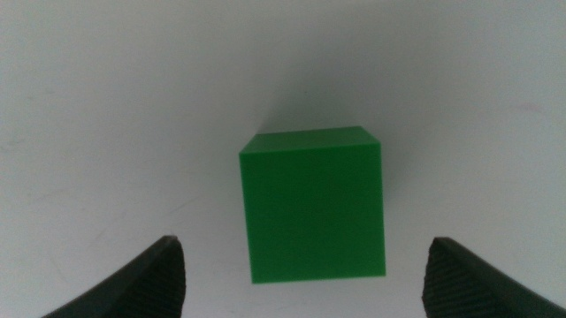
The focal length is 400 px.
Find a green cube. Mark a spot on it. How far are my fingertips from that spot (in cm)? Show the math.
Where the fingertips would meet: pixel (305, 265), depth ≈ 11.9 cm
Green cube: pixel (311, 169), depth ≈ 13.9 cm
Ahead = object depth - fingertip depth = 13.9 - 11.9 = 2.0 cm
Right of the fingertips ≈ 0.3 cm
Down from the fingertips ≈ -2.8 cm
Straight-line distance = √(ahead² + right² + down²) = √(2.0² + 0.3² + (-2.8)²) = 3.5 cm
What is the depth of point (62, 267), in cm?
20.0
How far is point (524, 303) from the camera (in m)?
0.081
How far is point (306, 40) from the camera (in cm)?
17.4
